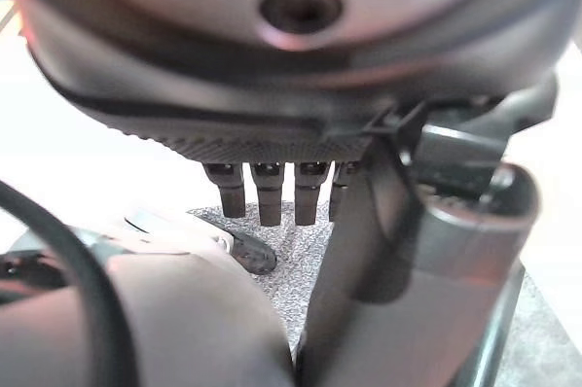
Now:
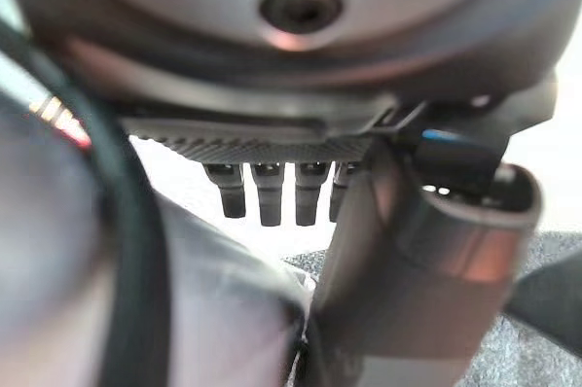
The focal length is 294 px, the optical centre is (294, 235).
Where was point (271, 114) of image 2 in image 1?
on the gripper
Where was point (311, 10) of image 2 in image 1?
on the gripper
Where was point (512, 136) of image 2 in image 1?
on the gripper
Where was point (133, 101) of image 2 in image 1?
on the gripper
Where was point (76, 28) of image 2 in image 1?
on the gripper
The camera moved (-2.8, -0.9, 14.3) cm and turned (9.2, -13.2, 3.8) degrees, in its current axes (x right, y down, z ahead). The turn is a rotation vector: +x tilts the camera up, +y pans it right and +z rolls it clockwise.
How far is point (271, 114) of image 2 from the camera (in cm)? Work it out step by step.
Same point in image 1: it moves with the camera, so can't triangulate
Depth by eye: about 6.4 cm
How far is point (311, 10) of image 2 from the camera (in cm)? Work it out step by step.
Same point in image 1: it moves with the camera, so can't triangulate
Depth by eye: about 4.6 cm
